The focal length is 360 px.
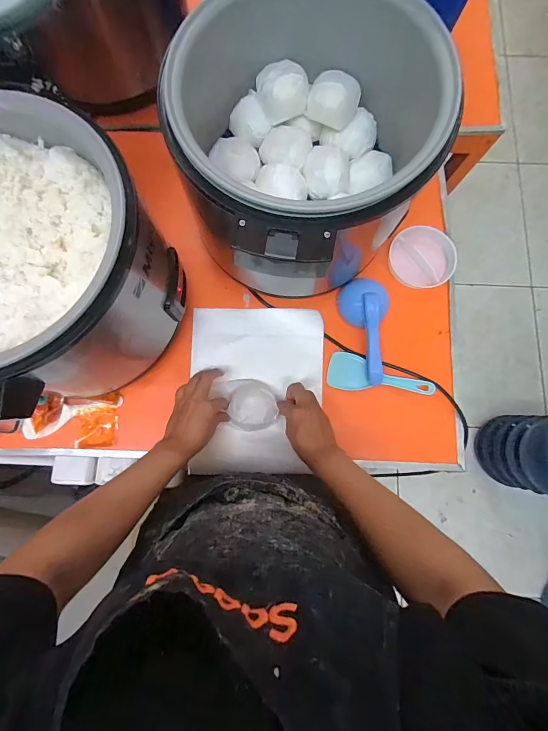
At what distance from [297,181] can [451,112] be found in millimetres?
227

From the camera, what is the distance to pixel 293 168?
55.3 centimetres

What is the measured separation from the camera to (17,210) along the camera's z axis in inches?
17.94

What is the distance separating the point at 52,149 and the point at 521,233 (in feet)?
5.677

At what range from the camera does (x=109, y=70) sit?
2.147ft

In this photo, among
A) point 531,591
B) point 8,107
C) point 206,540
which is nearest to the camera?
point 206,540

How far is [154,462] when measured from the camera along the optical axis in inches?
19.91

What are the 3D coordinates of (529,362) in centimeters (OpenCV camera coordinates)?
(104.3, -1.8, 153.8)

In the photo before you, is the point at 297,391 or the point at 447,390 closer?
the point at 297,391

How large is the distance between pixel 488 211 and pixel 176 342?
150.8 cm

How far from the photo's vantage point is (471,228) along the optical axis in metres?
1.518

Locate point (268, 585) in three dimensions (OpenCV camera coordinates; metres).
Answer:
(-0.005, 0.166, 0.285)

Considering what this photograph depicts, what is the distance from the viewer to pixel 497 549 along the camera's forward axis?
144.8 cm

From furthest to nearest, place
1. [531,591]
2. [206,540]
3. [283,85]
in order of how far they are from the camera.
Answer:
1. [531,591]
2. [283,85]
3. [206,540]

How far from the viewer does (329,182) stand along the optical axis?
545mm

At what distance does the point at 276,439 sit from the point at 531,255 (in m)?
1.604

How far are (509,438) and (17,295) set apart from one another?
147.8 centimetres

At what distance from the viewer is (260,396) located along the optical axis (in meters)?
0.647

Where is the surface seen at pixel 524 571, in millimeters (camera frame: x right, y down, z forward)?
(919, 751, 1437)

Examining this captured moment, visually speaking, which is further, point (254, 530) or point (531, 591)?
point (531, 591)

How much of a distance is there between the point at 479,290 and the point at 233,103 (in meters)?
1.346

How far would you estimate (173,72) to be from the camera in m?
0.403
